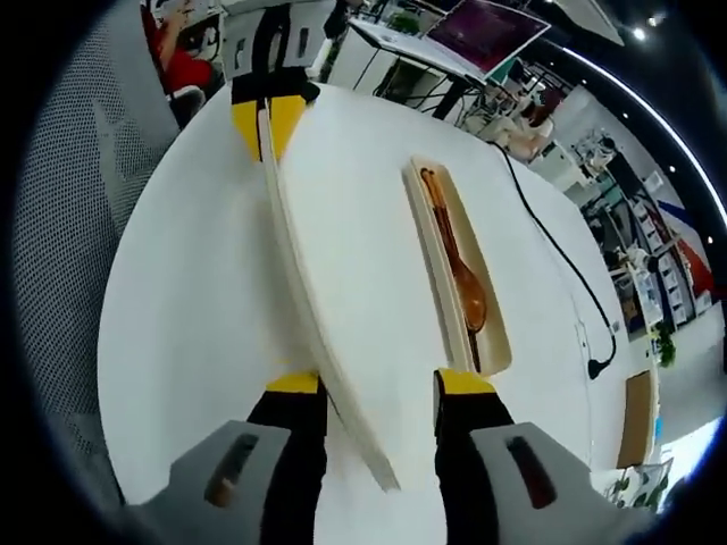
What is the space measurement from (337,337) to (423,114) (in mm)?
447

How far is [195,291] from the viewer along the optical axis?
0.409 ft

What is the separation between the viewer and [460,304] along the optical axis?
174 mm

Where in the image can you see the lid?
[299, 273]

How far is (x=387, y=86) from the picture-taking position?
6.245 ft

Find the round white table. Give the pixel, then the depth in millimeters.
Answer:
(194, 296), 123 millimeters

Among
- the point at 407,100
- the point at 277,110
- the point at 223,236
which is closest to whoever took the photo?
the point at 277,110

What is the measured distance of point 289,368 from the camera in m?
0.129

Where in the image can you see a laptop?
[484,28]

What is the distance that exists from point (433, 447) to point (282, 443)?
0.135 m

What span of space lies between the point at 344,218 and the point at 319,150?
0.315ft

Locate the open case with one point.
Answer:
[437, 244]

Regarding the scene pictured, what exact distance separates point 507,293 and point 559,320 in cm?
13.2

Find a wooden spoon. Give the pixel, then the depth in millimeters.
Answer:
[464,278], 200 millimeters

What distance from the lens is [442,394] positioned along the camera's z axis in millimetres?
88

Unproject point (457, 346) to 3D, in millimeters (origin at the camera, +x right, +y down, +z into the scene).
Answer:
(61, 62, 168)

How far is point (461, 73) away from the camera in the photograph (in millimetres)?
345

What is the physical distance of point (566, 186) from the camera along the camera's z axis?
2406mm

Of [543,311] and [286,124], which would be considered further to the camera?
[543,311]

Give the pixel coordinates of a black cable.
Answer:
[569, 263]

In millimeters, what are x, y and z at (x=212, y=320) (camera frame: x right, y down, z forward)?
(-103, 34, 122)

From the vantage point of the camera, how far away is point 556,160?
7.295ft

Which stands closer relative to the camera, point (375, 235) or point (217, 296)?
point (217, 296)
